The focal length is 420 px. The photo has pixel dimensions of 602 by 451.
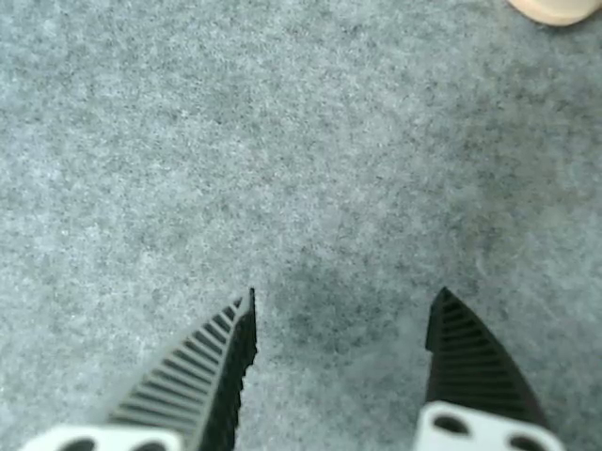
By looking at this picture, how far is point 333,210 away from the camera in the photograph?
0.137 m

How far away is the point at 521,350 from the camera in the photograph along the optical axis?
0.442 ft

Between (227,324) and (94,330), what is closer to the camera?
(227,324)

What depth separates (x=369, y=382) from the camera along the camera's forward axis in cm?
13.4

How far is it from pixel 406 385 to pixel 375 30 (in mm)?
116

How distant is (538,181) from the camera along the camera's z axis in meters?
0.138

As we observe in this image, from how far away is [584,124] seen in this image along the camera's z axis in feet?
0.455

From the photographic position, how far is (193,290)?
0.136 meters

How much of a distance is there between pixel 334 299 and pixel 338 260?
0.040 feet

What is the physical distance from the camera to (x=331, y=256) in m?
0.136

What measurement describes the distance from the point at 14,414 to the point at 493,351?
0.144m

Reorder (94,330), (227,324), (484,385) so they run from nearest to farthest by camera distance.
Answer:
(484,385) → (227,324) → (94,330)

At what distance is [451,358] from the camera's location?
86 mm

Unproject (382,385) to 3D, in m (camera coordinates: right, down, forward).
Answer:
(0.026, 0.051, 0.133)

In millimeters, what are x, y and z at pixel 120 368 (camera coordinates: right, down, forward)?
(-57, 46, 135)

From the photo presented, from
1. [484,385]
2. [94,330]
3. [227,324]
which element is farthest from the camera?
[94,330]

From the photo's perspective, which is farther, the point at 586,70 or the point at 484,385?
the point at 586,70

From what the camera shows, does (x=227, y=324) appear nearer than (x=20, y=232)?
Yes

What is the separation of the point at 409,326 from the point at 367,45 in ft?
0.304

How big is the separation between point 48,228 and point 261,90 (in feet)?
0.272

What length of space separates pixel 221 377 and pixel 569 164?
0.125 meters

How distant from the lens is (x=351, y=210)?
138mm

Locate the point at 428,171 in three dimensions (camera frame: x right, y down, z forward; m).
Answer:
(0.042, -0.017, 0.138)
